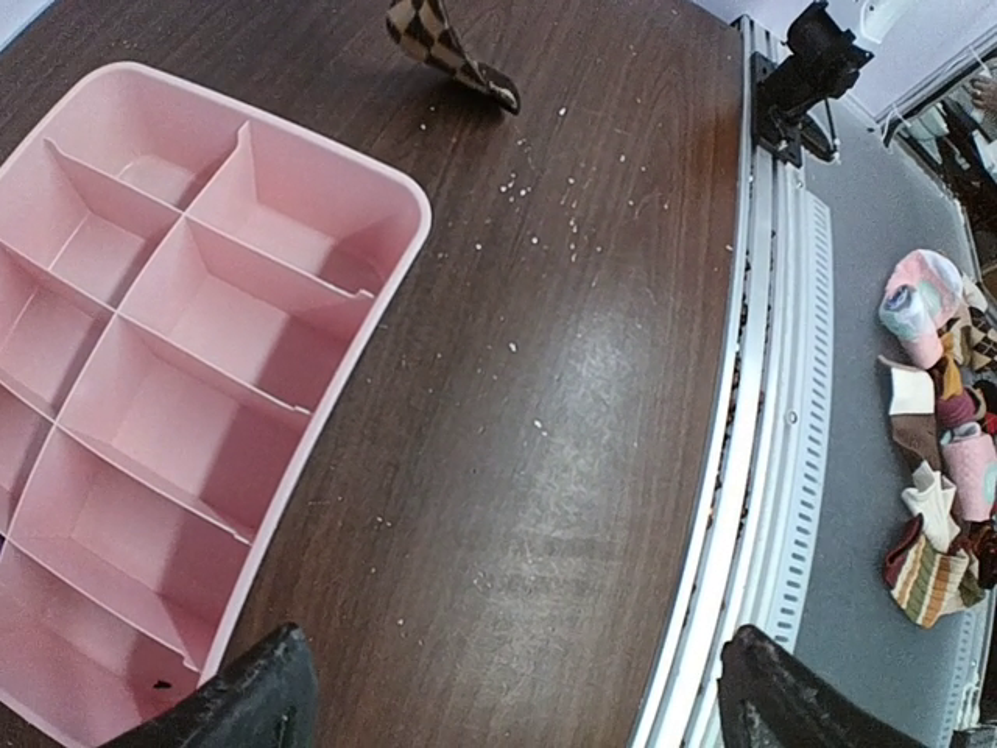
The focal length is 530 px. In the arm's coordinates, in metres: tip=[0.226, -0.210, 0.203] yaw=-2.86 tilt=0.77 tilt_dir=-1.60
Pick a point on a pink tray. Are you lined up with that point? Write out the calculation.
Pink tray: at (206, 257)
Spot straight below the gripper: (415, 586)
Gap right in the picture ~ -0.135 m
Gap up in the picture ~ 0.168 m
Picture right, in the arm's axes = (cos(yaw), sin(yaw)) = (cos(-2.86), sin(-2.86)) = (-0.961, -0.278)
Picture up, in the arm's axes = (-sin(yaw), cos(yaw)) = (0.278, -0.961)
Move = gap right * picture right + gap up * picture up = -0.135 * (-0.961, -0.278) + 0.168 * (0.278, -0.961) = (0.176, -0.124) m
New position = tip + move = (0.226, -0.210) + (0.176, -0.124) = (0.402, -0.334) m
Length of the move = sqrt(0.176**2 + (-0.124)**2) = 0.215 m
Lined up (within 0.02 m)? 0.215 >= 0.02, so no
